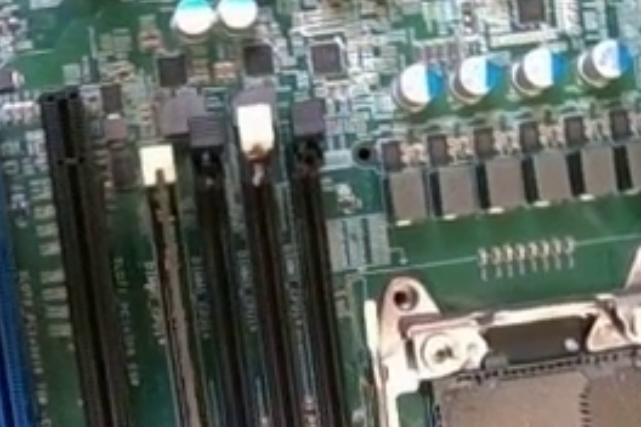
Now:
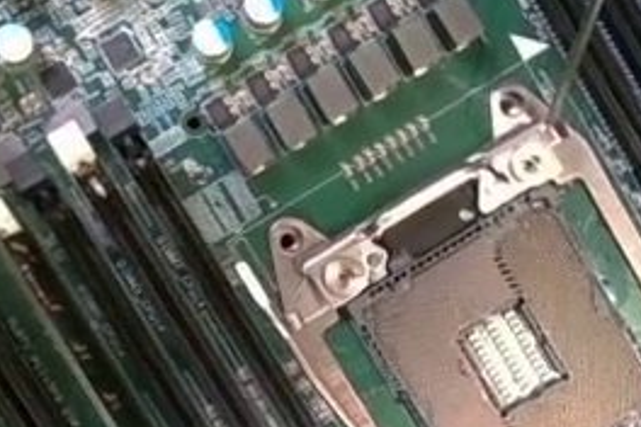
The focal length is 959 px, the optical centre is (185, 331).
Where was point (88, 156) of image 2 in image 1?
[266, 143]
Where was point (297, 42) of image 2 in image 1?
[487, 122]
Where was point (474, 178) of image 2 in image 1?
[594, 314]
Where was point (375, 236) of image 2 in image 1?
[483, 328]
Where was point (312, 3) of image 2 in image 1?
[517, 93]
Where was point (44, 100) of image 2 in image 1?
[238, 73]
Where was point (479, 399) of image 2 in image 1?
out of view
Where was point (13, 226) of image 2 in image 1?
[170, 176]
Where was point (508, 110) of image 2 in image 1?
out of view
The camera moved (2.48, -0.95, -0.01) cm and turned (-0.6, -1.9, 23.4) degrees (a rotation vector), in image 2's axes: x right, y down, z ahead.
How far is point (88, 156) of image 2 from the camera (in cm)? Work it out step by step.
In image 1: (266, 143)
Lens distortion: small
Without the rotation = (266, 143) rotated by (0.6, 1.9, -23.4) degrees = (214, 109)
Disparity in x = 214 - 88 = 126 px
Pixels from centre = 214 - 185 = 29 px
Depth = (focal length · move right - pixels from centre · move ahead) / disparity = (959 · 2.48 - 29 · (-0.01)) / 126 = (2378.32 - (-0.29)) / 126 = 2378.61 / 126 = 18.9 cm
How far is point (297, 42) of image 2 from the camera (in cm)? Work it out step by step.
In image 1: (487, 122)
Lens distortion: small
Without the rotation = (487, 122) rotated by (0.6, 1.9, -23.4) degrees = (411, -1)
Disparity in x = 411 - 297 = 114 px
Pixels from centre = 411 - 185 = 226 px
Depth = (focal length · move right - pixels from centre · move ahead) / disparity = (959 · 2.48 - 226 · (-0.01)) / 114 = (2378.32 - (-2.26)) / 114 = 2380.58 / 114 = 20.9 cm
